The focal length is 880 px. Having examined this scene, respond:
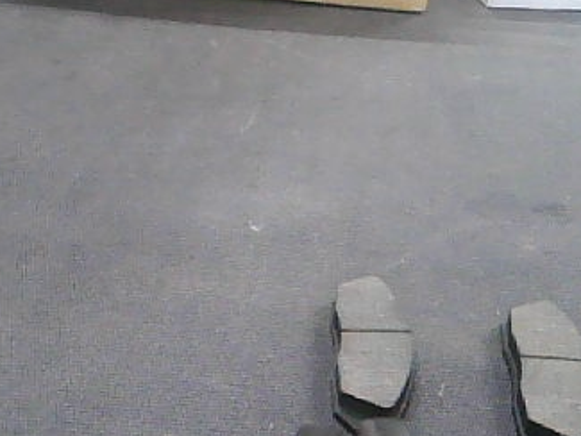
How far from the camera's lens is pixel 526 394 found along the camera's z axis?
35.4 cm

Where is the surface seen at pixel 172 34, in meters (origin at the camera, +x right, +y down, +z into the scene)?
(-0.110, -0.172, 0.848)

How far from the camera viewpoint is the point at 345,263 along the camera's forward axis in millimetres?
469

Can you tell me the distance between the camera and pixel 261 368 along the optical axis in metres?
0.385

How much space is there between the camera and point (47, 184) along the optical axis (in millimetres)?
541

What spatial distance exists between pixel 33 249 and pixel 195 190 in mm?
110

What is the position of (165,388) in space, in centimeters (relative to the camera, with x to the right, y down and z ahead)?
(-5.2, 7.2, 37.1)

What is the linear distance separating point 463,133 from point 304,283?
0.257 meters

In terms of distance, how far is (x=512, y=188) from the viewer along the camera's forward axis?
565mm

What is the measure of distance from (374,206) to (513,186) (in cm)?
10.1

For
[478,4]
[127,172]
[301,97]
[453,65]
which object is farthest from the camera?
[478,4]

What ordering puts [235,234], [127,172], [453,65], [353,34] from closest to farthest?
[235,234] → [127,172] → [453,65] → [353,34]

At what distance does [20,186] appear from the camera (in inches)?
21.12

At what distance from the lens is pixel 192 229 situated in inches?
19.60

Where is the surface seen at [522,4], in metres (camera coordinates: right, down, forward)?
(0.268, -0.246, 1.015)

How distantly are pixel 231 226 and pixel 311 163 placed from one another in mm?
106

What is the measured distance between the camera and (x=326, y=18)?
92.9 centimetres

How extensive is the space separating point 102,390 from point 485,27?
27.22 inches

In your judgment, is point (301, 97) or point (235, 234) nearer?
point (235, 234)

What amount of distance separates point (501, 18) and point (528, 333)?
0.651 metres

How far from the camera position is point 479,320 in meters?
0.425

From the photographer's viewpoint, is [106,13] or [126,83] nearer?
[126,83]

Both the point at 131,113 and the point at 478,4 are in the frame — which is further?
the point at 478,4
